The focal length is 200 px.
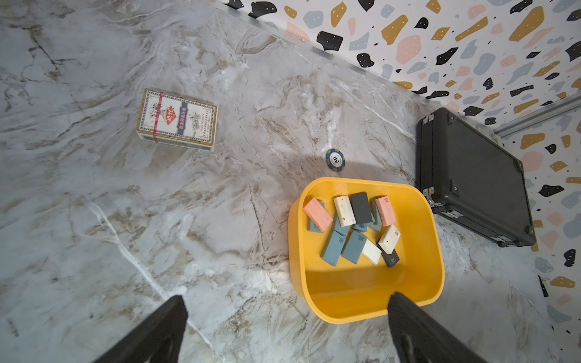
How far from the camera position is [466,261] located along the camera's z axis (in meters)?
0.438

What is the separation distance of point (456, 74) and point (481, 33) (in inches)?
3.85

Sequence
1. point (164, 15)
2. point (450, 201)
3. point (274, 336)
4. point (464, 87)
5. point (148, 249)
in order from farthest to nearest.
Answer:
1. point (464, 87)
2. point (450, 201)
3. point (164, 15)
4. point (274, 336)
5. point (148, 249)

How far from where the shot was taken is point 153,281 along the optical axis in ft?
0.749

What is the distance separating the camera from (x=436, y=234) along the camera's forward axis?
1.064ft

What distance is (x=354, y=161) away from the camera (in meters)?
0.385

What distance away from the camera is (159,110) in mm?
257

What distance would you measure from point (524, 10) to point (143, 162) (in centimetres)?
68.2

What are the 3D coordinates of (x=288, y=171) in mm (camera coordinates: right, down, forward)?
(2, -25, 327)

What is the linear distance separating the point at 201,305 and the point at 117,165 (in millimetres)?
183

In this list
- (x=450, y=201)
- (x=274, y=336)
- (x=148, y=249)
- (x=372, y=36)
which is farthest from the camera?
(x=372, y=36)

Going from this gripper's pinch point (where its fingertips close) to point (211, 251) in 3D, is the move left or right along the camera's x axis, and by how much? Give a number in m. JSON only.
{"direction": "left", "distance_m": 0.096}

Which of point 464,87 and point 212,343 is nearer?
point 212,343

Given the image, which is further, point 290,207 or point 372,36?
point 372,36

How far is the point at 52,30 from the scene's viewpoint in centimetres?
25.1

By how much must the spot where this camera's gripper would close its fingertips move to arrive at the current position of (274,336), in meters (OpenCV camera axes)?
(-0.017, 0.126, 0.166)

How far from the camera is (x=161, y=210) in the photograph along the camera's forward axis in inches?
9.73

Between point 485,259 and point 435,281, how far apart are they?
27.6 cm

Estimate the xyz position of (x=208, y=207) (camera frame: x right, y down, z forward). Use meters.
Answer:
(-0.104, 0.024, 0.268)

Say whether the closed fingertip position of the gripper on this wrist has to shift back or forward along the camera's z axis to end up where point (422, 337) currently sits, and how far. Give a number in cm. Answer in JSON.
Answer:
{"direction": "back", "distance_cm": 2.6}

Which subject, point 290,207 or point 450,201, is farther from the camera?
point 450,201

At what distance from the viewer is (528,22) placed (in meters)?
0.393

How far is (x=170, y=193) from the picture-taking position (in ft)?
0.838

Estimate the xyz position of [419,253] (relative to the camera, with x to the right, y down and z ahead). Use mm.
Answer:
(222, 102, 343)

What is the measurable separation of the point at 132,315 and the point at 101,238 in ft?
0.276

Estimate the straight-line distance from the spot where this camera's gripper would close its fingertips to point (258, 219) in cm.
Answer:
19.9

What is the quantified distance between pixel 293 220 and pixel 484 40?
54.5cm
